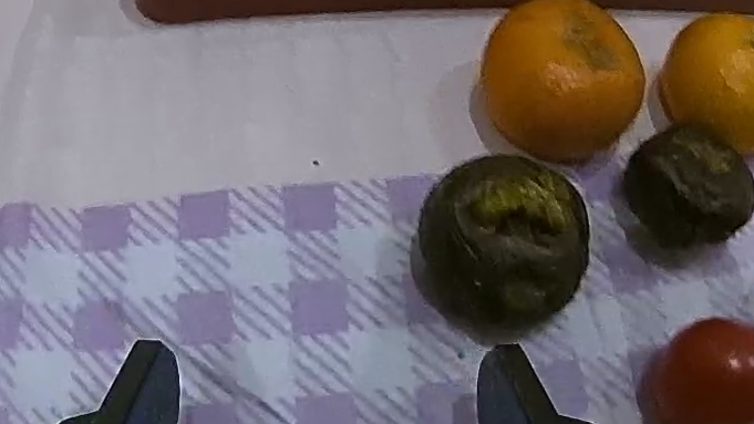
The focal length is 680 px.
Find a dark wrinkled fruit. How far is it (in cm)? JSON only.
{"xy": [502, 247], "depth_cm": 13.6}
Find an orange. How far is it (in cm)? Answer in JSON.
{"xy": [564, 82], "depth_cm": 15.1}
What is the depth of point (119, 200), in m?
0.169
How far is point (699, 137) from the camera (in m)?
0.153
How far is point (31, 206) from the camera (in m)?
0.168
